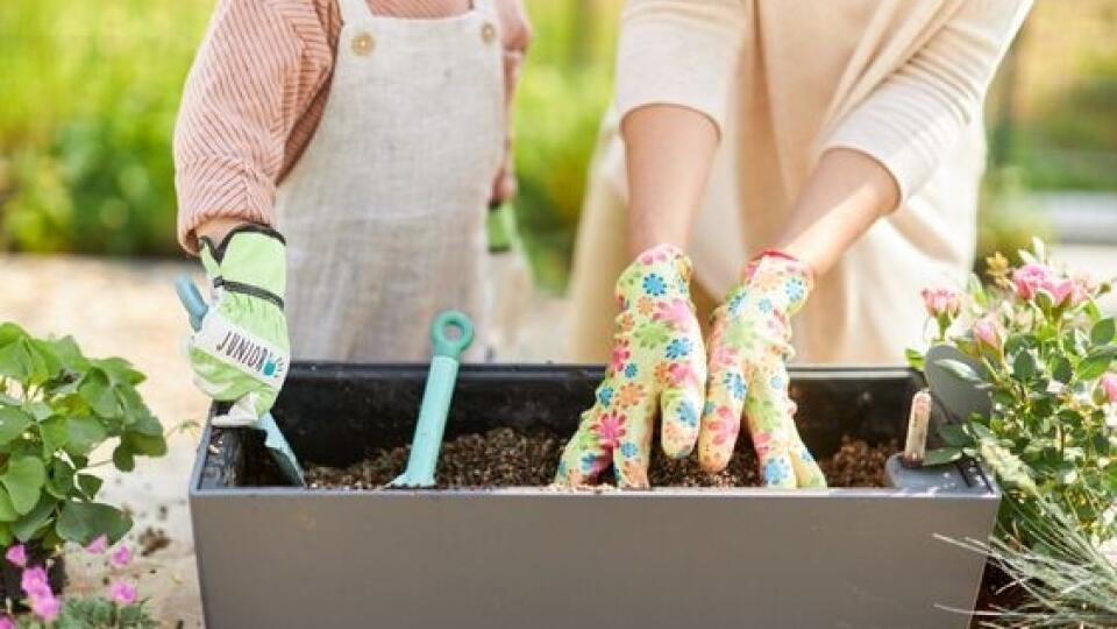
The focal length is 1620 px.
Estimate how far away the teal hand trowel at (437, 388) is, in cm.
135.4
